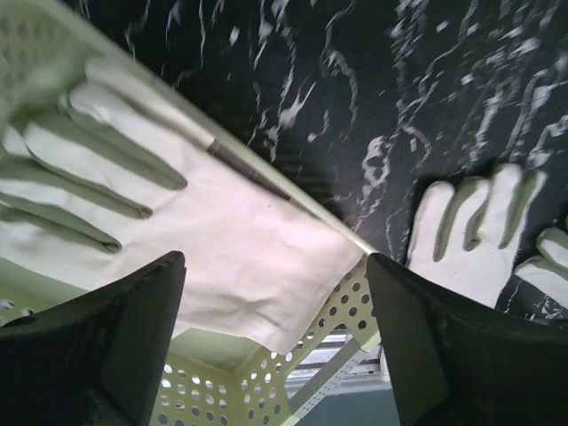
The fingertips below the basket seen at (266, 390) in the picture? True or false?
False.
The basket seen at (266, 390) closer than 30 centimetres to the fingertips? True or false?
True.
